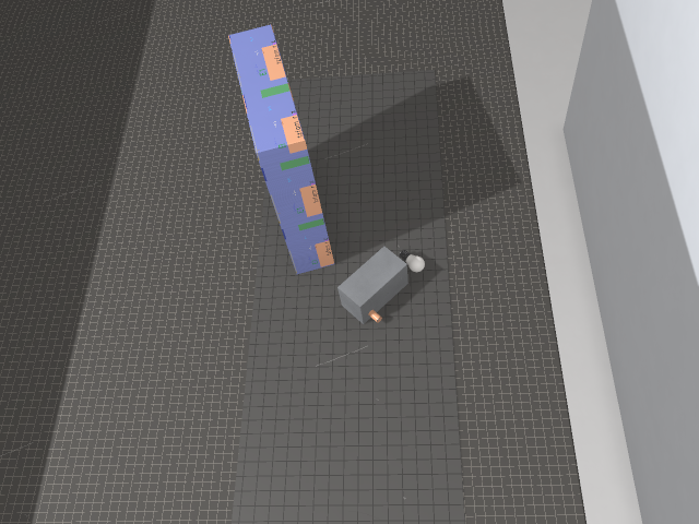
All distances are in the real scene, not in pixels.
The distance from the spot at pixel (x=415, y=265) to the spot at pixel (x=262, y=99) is 0.28 m.
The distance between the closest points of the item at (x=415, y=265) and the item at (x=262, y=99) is 0.08 m.
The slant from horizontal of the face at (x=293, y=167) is 90°.
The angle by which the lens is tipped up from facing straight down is 32°.
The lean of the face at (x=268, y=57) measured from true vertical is 90°.
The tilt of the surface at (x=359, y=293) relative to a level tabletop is 0°.
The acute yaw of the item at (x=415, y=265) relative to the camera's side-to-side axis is 44°.
